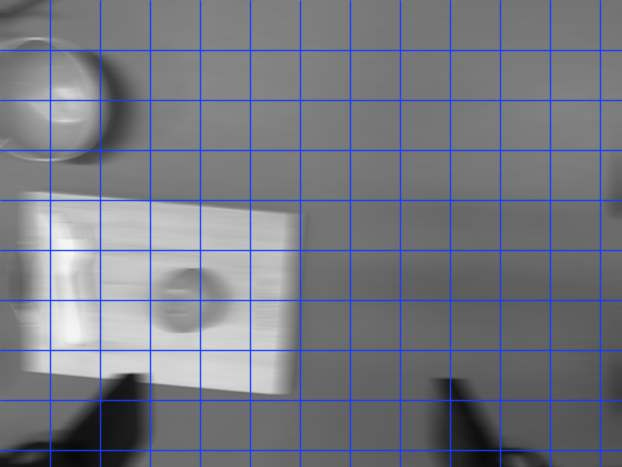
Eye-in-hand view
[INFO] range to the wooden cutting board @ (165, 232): 60.9 cm.
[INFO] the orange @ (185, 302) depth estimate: 56.6 cm.
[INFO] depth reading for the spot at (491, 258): 61.9 cm.
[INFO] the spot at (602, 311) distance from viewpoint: 63.0 cm.
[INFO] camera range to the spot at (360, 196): 60.7 cm.
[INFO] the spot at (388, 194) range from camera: 60.6 cm.
